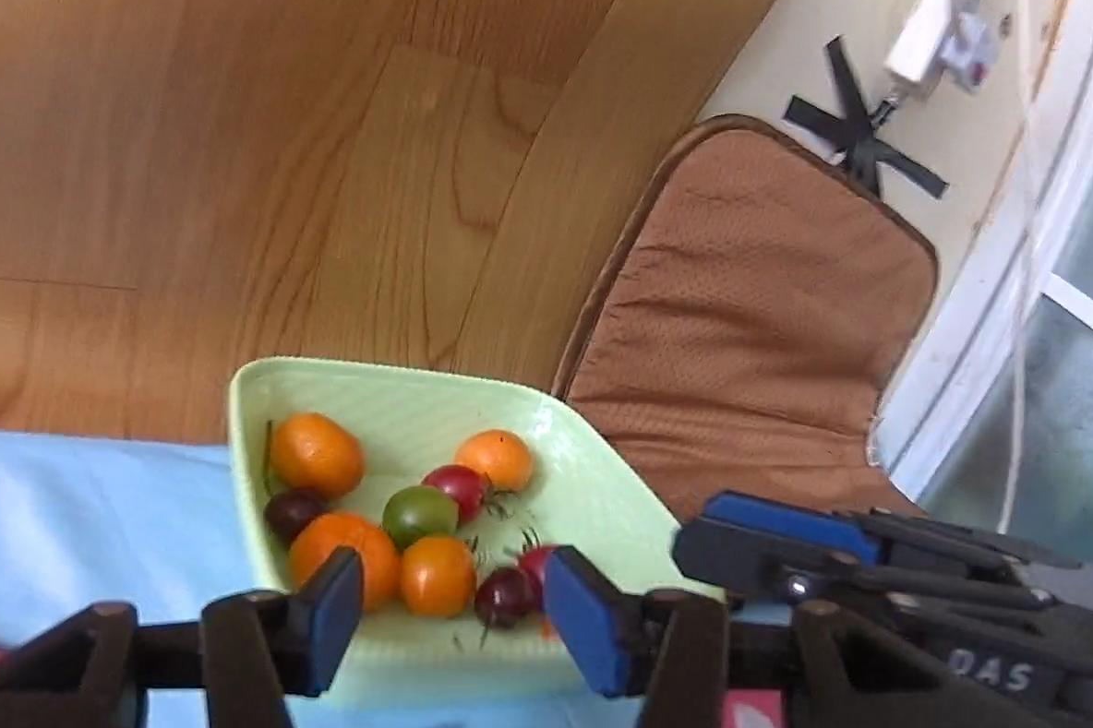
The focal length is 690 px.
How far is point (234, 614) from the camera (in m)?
0.095
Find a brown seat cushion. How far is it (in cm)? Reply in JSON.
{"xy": [758, 304], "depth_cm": 42.8}
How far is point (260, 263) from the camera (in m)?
0.321
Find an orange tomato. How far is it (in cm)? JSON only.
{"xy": [439, 578], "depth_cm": 24.5}
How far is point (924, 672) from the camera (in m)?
0.066
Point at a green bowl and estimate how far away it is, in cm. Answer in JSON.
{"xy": [409, 420], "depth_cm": 33.1}
